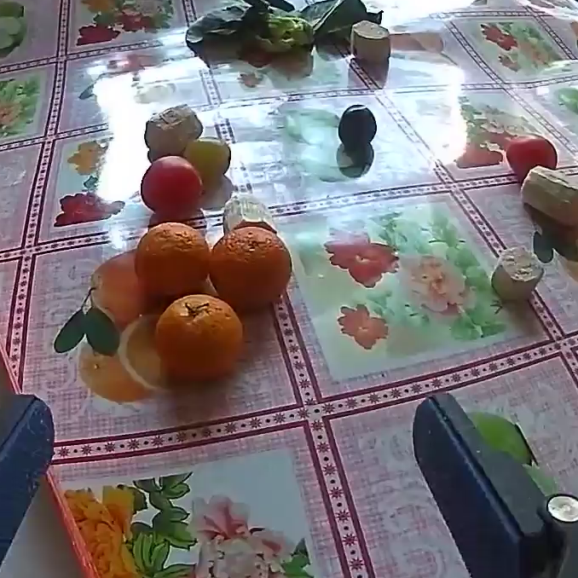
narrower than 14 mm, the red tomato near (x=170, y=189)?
no
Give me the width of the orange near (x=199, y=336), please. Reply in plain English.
About 34 mm, judging by the image.
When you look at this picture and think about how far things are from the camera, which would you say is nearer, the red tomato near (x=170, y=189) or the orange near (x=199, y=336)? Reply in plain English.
the orange
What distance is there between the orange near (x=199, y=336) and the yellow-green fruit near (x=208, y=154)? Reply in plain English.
roughly 134 mm
